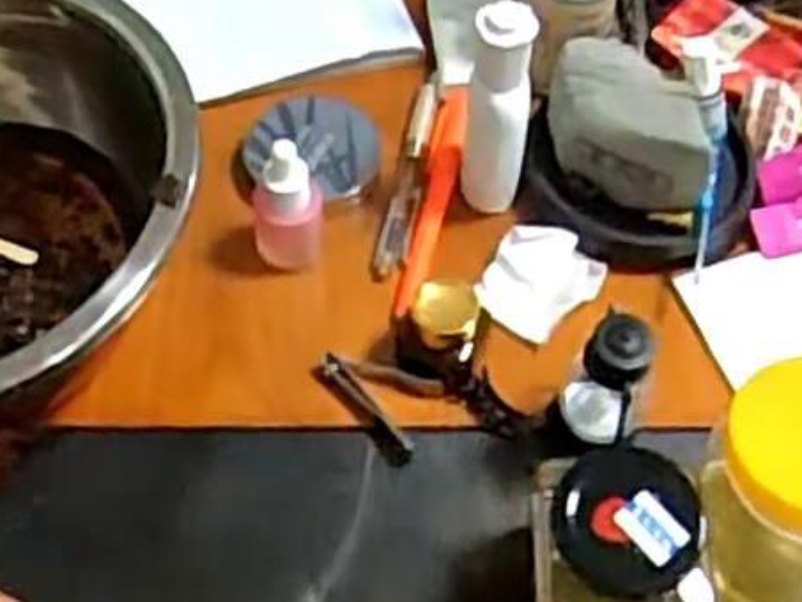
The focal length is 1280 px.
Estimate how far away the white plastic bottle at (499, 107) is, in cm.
63.0
